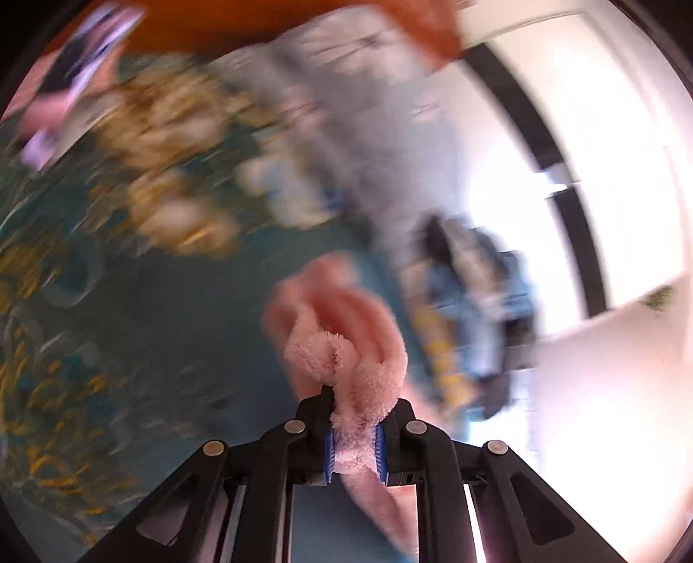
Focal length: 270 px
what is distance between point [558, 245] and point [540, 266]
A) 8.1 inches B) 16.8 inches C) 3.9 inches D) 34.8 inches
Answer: A) 8.1 inches
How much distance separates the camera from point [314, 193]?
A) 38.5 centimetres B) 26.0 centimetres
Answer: A) 38.5 centimetres
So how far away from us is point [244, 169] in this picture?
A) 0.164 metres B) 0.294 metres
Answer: B) 0.294 metres
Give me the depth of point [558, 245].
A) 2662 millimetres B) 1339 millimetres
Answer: B) 1339 millimetres
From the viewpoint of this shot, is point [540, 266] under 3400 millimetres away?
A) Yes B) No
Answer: A) Yes
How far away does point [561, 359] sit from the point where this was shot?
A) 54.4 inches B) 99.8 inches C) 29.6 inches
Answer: B) 99.8 inches
